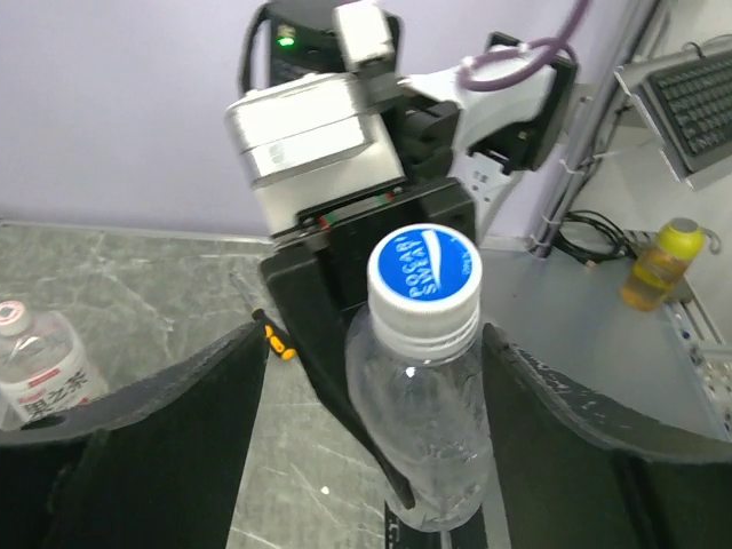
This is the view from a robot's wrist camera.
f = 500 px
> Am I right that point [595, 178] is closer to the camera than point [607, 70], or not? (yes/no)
no
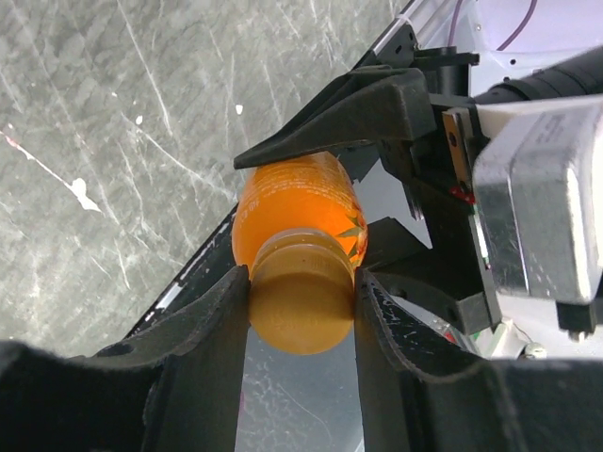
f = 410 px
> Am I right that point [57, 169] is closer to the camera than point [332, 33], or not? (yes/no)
yes
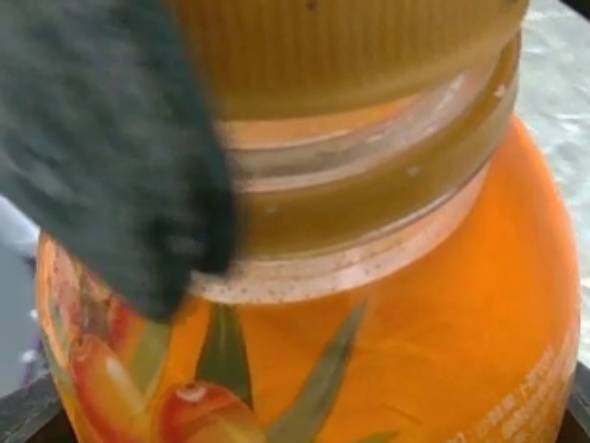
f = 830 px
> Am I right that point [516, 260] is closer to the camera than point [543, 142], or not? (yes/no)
yes
